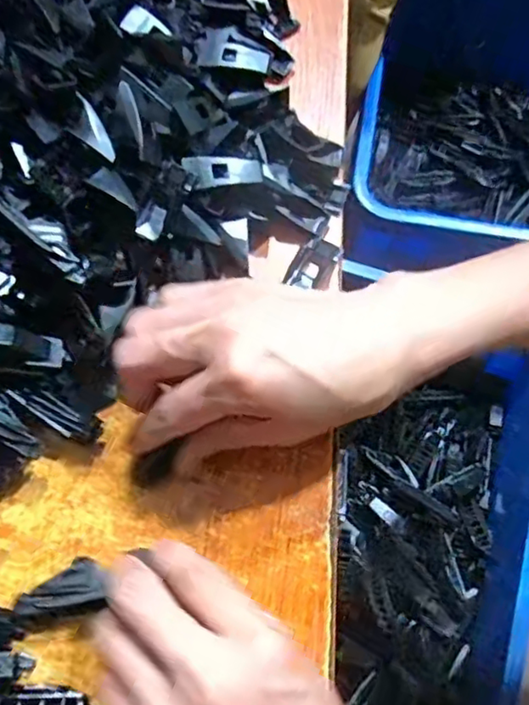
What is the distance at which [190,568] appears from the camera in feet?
0.769

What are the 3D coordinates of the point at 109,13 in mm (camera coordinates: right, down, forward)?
(-86, -189, 338)

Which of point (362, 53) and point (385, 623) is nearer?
point (385, 623)

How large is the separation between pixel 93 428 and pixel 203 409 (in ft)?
0.256

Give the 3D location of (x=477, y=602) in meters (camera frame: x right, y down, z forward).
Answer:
(0.208, 0.244, 0.604)

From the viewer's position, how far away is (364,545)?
637 mm

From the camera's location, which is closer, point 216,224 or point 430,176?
point 216,224

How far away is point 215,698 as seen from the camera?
0.194 meters

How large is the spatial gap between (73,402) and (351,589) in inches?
17.05

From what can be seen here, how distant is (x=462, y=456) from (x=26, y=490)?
0.510 m

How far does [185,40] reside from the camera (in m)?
0.347

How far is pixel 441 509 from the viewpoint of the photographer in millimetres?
647

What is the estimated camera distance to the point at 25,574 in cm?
28.1

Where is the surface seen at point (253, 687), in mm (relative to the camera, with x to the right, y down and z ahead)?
(-3, 105, 198)

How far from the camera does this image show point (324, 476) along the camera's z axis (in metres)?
0.292

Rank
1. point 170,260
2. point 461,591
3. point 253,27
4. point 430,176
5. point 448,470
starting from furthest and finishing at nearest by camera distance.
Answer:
1. point 430,176
2. point 448,470
3. point 461,591
4. point 253,27
5. point 170,260

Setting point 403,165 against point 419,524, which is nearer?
point 419,524

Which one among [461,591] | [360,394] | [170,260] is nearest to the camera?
[360,394]

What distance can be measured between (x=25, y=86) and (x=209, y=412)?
177 mm

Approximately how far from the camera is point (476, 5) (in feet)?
2.781

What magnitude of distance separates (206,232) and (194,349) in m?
0.097

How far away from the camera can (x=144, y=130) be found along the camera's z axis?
29.5 cm

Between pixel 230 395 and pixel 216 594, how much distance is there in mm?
70
